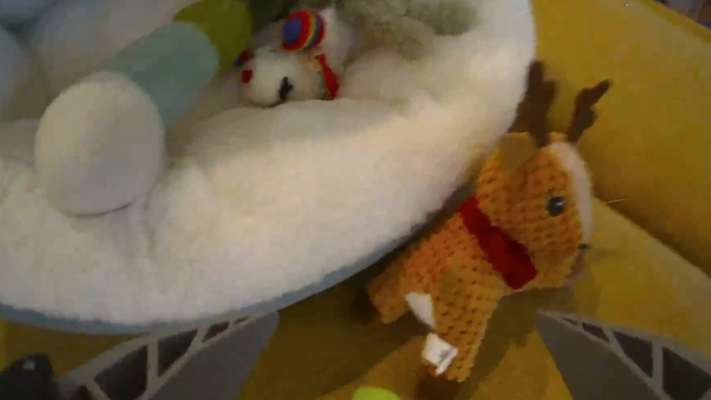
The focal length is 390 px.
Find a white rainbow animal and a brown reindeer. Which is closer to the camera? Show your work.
White rainbow animal: at (291, 69), depth ≈ 26.0 cm
Brown reindeer: at (495, 250), depth ≈ 22.3 cm
Comparison: 22.3 < 26.0
Answer: brown reindeer
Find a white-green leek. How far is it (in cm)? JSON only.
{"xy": [132, 97], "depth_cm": 16.0}
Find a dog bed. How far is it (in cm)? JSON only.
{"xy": [278, 242], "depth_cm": 18.1}
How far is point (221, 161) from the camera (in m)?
0.187
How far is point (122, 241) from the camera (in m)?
0.157
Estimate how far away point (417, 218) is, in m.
0.226
